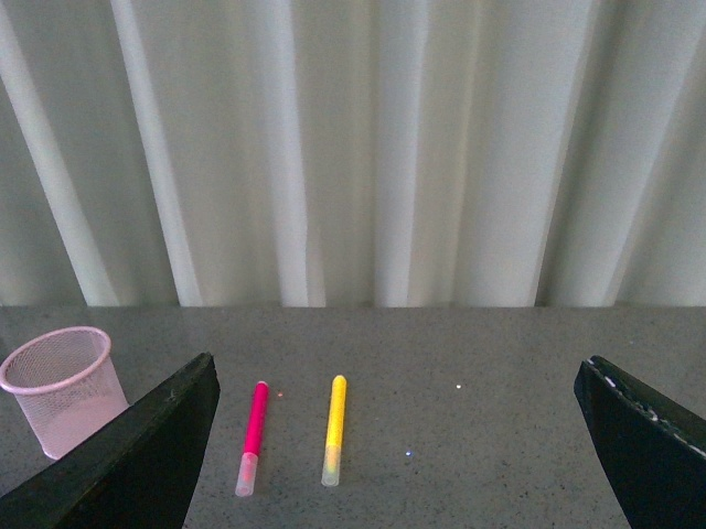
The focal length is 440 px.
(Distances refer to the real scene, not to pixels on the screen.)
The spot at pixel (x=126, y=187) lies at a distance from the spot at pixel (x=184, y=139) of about 14.4 cm.
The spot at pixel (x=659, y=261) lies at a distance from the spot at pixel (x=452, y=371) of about 37.6 cm.
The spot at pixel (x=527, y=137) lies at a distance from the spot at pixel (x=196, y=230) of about 44.9 cm.
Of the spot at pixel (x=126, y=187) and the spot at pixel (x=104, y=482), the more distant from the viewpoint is the spot at pixel (x=126, y=187).
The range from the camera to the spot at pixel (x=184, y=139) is 53.8 cm.
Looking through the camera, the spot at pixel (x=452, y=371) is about 52.6 cm away.
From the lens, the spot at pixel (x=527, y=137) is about 54.1 cm away.
